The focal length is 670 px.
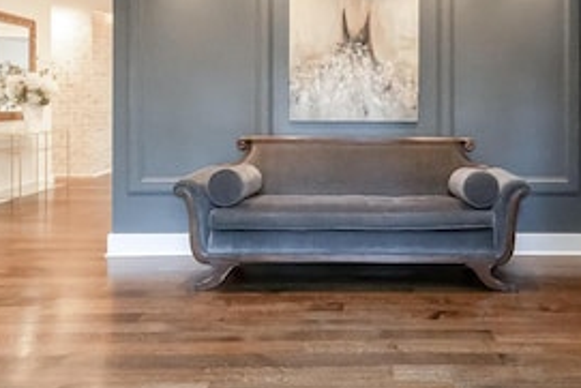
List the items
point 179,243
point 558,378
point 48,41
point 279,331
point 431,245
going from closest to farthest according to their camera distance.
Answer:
1. point 558,378
2. point 279,331
3. point 431,245
4. point 179,243
5. point 48,41

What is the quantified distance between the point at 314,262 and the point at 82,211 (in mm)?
3549

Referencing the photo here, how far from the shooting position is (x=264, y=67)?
441 centimetres

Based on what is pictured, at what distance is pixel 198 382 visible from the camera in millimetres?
2594

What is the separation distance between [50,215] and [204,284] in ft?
10.5

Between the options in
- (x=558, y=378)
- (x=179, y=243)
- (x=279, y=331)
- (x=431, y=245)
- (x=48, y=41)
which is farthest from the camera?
(x=48, y=41)

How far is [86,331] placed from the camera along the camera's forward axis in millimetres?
3217

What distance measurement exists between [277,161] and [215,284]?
2.96 ft

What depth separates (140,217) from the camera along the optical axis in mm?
4610

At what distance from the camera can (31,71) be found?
25.7 feet

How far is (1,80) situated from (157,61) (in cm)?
364

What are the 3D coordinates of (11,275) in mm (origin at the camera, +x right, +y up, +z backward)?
(-1631, -455, -4289)

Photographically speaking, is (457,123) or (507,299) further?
(457,123)

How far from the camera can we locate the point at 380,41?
430 cm

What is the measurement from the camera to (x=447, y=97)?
433 cm

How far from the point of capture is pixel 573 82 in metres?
4.24

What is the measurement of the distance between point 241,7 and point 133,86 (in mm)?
877

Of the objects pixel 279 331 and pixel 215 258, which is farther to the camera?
pixel 215 258

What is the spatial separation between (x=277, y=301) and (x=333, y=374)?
1.03m

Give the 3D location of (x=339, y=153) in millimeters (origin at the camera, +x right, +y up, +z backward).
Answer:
(328, 272, -4305)

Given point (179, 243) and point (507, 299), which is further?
point (179, 243)

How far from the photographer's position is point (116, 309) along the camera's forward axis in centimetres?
352

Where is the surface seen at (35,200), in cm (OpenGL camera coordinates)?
(-269, -2, -758)
